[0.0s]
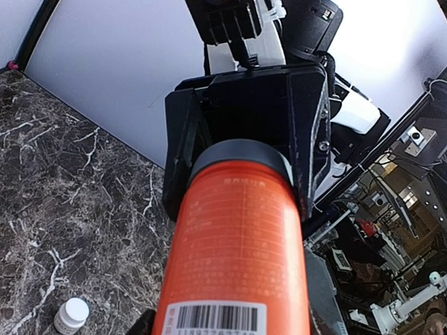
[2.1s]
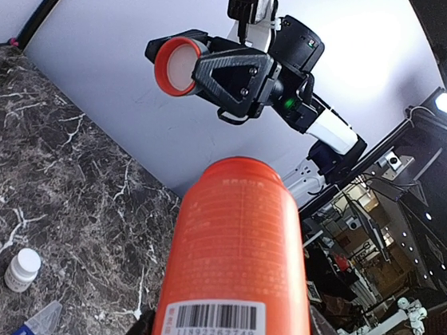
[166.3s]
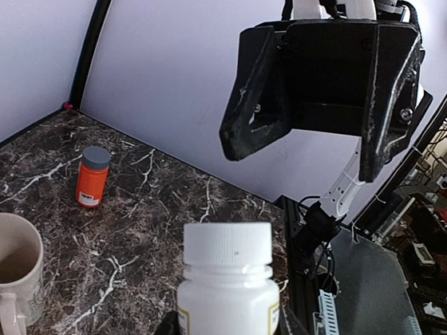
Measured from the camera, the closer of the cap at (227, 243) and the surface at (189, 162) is the cap at (227, 243).
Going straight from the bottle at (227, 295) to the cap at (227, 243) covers 1.5 cm.
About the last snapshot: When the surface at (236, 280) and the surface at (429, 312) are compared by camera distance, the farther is the surface at (429, 312).
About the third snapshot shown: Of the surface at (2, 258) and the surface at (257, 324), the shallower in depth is the surface at (257, 324).
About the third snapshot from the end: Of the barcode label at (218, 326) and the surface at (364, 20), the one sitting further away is the surface at (364, 20).
